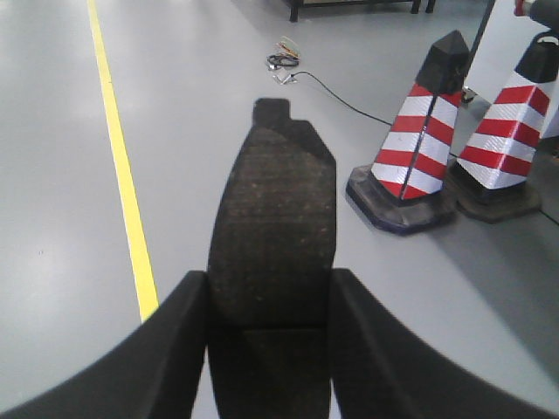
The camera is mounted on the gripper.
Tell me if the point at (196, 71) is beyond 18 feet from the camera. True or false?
False
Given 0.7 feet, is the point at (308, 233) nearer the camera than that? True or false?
True
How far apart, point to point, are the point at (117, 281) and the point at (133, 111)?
About 3 feet
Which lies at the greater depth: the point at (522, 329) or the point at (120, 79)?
The point at (120, 79)
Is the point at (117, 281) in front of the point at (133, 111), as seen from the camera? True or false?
True
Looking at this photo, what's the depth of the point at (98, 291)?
About 4 feet
